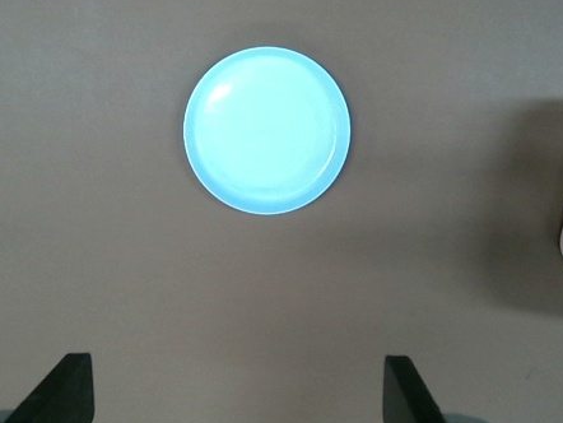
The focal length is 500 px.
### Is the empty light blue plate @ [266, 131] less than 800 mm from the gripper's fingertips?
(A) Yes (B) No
A

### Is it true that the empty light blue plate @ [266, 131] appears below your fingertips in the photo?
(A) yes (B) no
B

